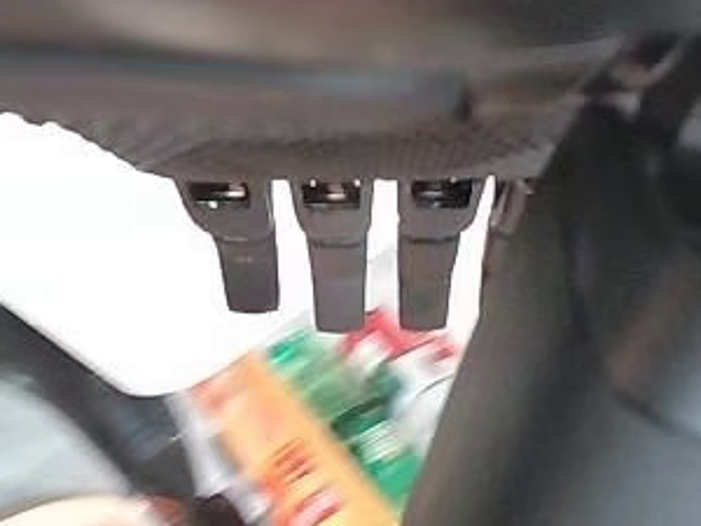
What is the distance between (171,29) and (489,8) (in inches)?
0.97

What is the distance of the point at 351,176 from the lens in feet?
0.301

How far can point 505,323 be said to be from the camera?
0.250 ft

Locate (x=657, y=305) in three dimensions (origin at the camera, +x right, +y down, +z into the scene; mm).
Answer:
(26, 4, 57)

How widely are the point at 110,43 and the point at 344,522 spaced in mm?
411

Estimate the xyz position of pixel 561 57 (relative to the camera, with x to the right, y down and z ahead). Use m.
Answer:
(0.018, -0.017, 0.061)

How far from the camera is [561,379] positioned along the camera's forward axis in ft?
0.217

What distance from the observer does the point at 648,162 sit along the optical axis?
0.201 feet

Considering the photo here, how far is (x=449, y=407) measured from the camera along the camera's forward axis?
8.8cm

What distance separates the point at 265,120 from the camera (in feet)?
0.239

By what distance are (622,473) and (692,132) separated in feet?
0.102

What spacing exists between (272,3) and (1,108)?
0.031 metres

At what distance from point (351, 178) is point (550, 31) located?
41 mm

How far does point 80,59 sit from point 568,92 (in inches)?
1.69

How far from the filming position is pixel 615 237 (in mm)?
62

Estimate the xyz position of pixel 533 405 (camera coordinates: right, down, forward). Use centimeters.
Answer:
(1.9, 1.5, 7.0)

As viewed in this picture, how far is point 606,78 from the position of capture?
6.5 cm

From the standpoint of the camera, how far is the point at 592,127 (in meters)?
0.068
